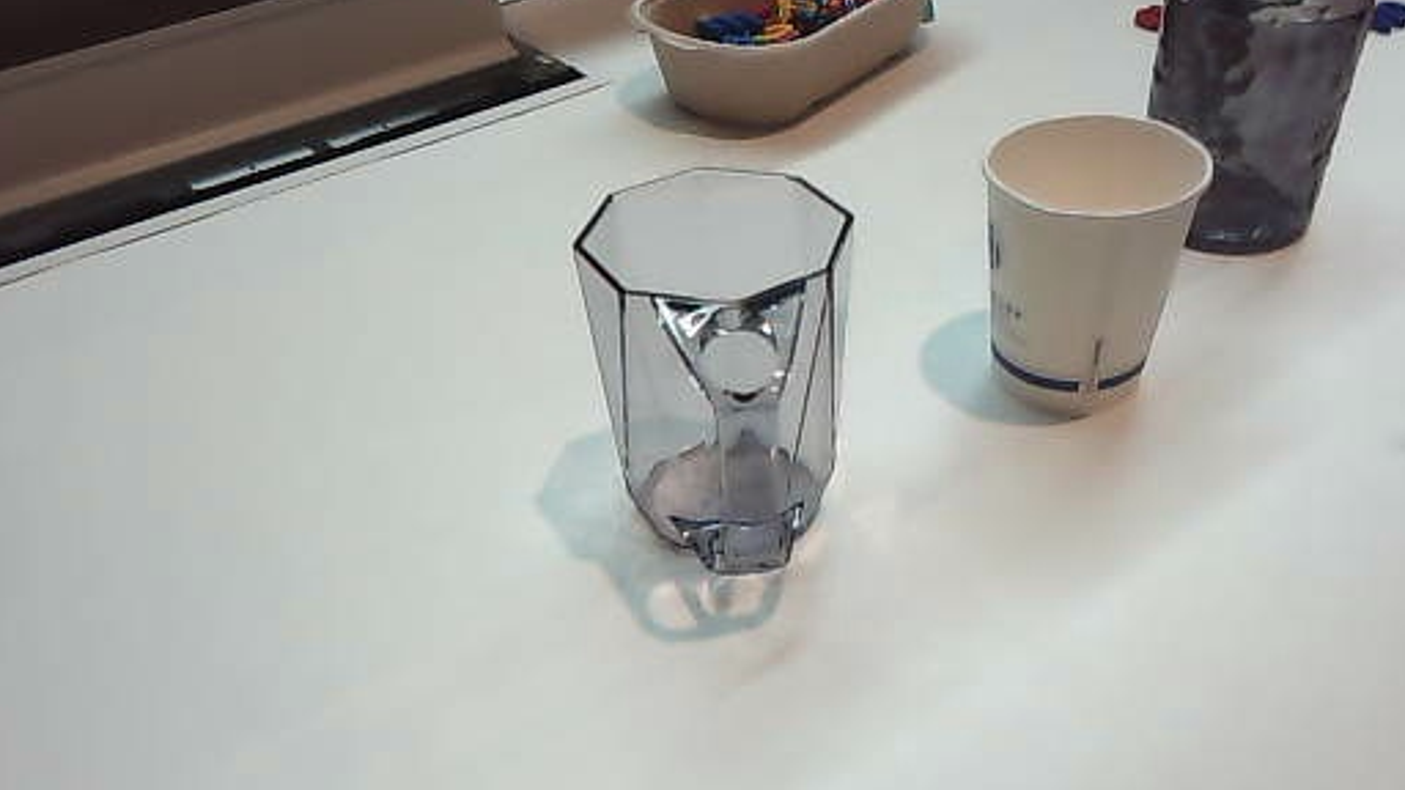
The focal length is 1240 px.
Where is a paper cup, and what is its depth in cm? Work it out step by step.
Location: (1090, 267)
Opposite edges: (1097, 116), (1097, 407)
Size in the image = 407 - 116 = 291 px
Real size ≈ 10.2 cm
Distance from the camera = focal length × real size / size in the image = 1240 × 10.2 / 291 = 43.5 cm
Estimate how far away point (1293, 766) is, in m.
0.33
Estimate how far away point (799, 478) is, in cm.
36.7
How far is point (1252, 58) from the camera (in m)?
0.47
